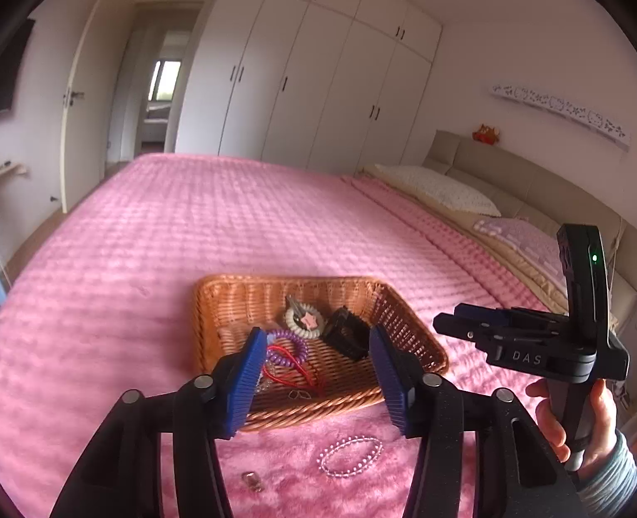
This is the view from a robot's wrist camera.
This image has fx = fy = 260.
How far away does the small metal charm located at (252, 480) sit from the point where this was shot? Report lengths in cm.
15.3 centimeters
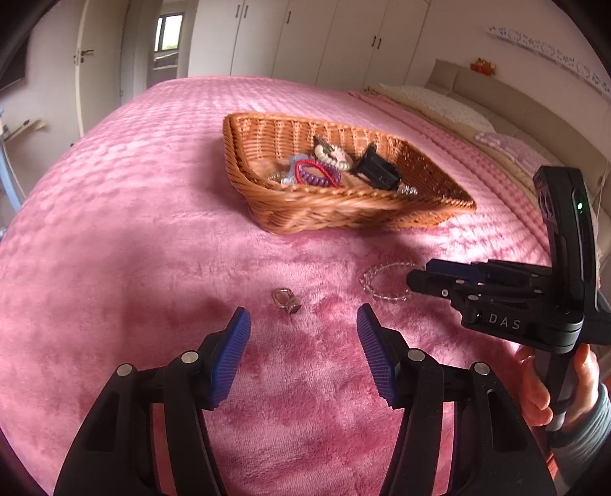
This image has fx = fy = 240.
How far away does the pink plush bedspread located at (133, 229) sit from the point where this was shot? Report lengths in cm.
16.3 centimeters
